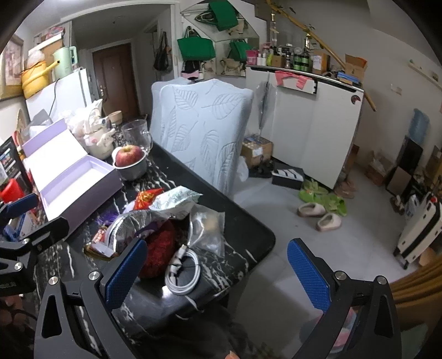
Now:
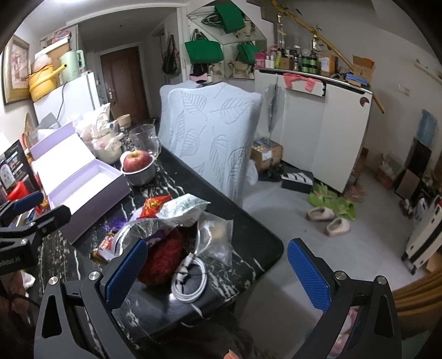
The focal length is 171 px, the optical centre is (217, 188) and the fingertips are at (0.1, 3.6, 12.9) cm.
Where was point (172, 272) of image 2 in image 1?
[166, 264]
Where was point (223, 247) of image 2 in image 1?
[215, 239]
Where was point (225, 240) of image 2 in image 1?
[218, 232]
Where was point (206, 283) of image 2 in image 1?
[199, 274]
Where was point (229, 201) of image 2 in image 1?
[220, 194]
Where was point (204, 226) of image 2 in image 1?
[196, 218]
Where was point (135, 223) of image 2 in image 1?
[128, 215]
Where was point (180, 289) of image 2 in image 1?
[174, 281]
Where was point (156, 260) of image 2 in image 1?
[149, 252]
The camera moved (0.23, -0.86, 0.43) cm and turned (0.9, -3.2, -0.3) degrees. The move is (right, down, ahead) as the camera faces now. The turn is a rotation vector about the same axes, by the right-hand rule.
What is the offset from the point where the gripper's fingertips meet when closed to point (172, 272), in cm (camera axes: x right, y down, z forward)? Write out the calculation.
In image 1: (166, 264)
Lens distortion: too large to triangulate
Depth ~ 22.2 cm
Right of the camera ~ -6.6 cm
Down from the camera ~ 12.3 cm
Offset = (right, down, depth) - fingertips = (-6.6, 12.3, 22.2) - (0.1, 3.6, 12.9) = (-6.7, 8.7, 9.3) cm
If I closed now, would that point be between the fingertips? no
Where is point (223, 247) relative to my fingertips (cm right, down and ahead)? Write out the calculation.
In image 1: (215, 239)
Lens distortion: small
Without the rotation = (215, 239) rotated by (-0.9, 3.2, 0.3) degrees = (224, 242)
Disparity in y = 242 - 247 = -5 px, too small to triangulate
Depth ~ 25.2 cm
Right of the camera ~ 0.9 cm
Down from the camera ~ 9.1 cm
Offset = (right, down, depth) - fingertips = (0.9, 9.1, 25.2) - (0.1, 3.6, 12.9) = (0.8, 5.5, 12.3) cm
If I closed now, would that point be between the fingertips? no
